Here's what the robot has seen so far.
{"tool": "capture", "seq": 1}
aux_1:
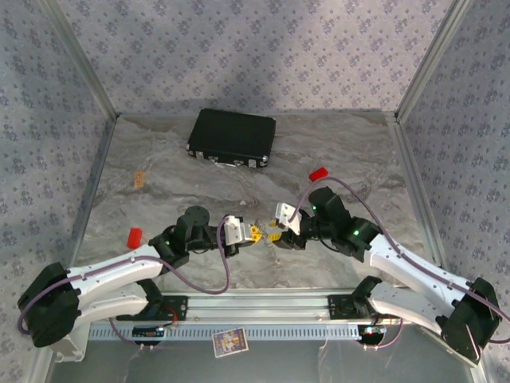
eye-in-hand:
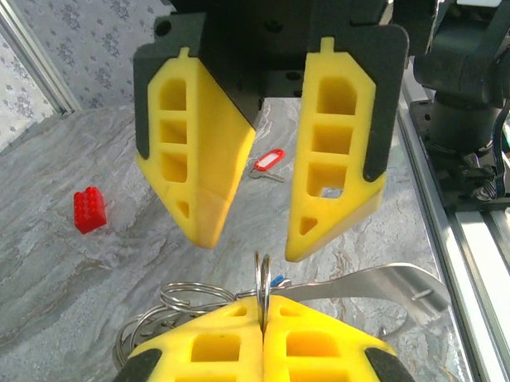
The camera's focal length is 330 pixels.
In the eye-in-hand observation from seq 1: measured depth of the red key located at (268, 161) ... 42.5 cm.
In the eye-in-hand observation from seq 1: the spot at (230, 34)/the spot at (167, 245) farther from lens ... The spot at (167, 245).
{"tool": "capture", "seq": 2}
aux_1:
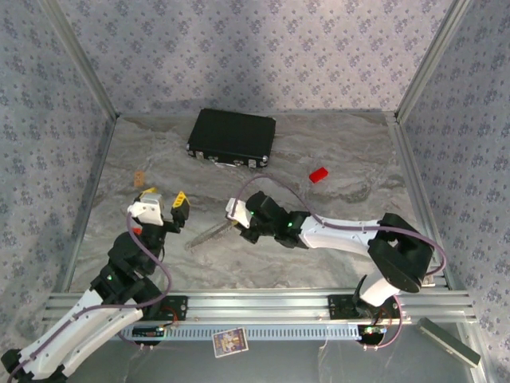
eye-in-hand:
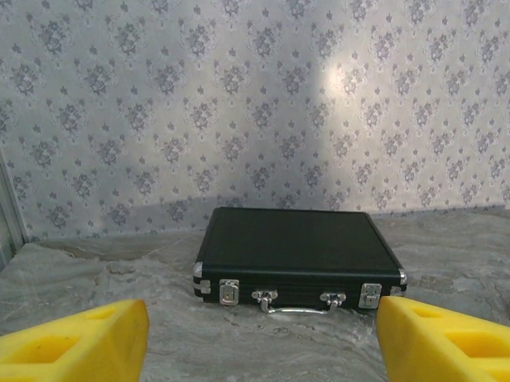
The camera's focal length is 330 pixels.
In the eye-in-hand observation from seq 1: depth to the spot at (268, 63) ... 13.4 cm.
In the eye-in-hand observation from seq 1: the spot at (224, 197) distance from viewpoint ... 12.7 cm.
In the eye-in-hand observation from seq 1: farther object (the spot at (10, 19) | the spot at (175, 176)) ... The spot at (10, 19).
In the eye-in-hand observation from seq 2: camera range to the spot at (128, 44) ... 55.2 cm.
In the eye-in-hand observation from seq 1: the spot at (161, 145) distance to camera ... 11.0 cm.
